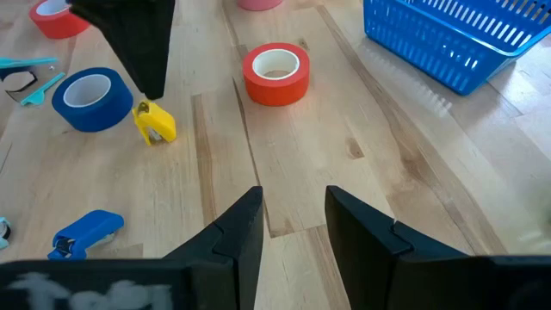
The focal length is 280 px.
Q: Which way along the image's horizontal axis does the blue plastic basket at pixel x=460, y=38 need to go to meet the blue stapler at pixel x=90, y=232? Reply with left or right.
A: left
Q: To get to the blue plastic basket at pixel x=460, y=38, must the red tape roll at pixel x=280, y=90 move right or left in the picture?
A: right
Q: Looking at the picture, is the red tape roll at pixel x=280, y=90 down or up from the blue stapler at pixel x=90, y=232? Just say which.
A: up
Q: On screen, is the blue plastic basket at pixel x=460, y=38 positioned down or up compared with the blue stapler at pixel x=90, y=232?
A: up
Q: width of the red tape roll at pixel x=280, y=90 more than 1 inch?
A: yes
